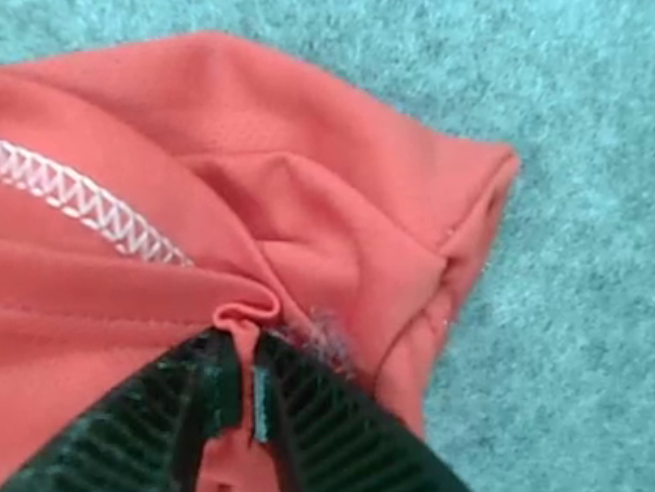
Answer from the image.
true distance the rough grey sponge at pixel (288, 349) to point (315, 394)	no rough grey sponge in this image
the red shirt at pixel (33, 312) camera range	11.8 cm
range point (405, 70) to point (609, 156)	4.3 cm
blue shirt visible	no
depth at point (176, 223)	12.1 cm
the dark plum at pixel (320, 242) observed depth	no dark plum in view
